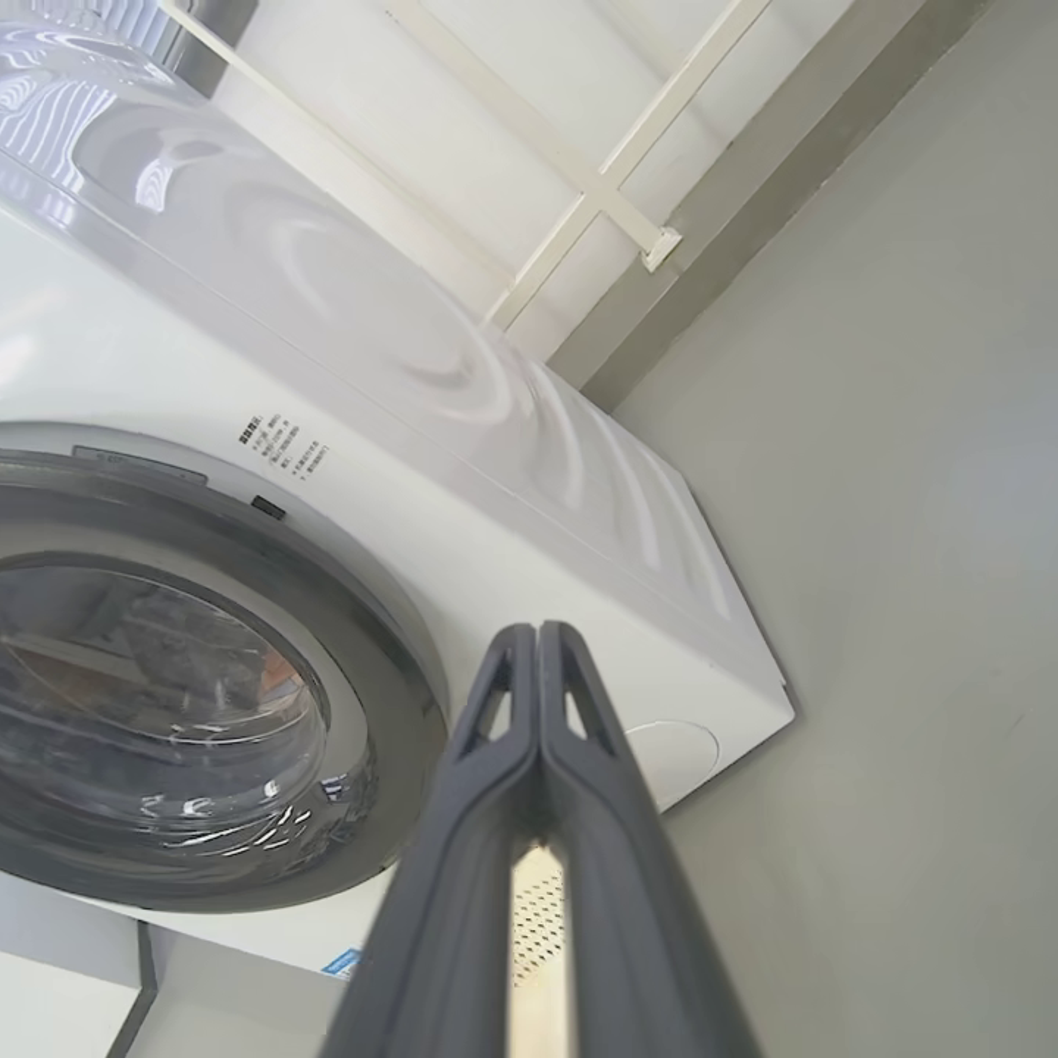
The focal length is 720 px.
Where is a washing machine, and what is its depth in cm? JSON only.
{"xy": [99, 494], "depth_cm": 36.9}
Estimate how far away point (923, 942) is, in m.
0.407
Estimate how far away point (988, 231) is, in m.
0.675
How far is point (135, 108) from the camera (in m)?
0.472
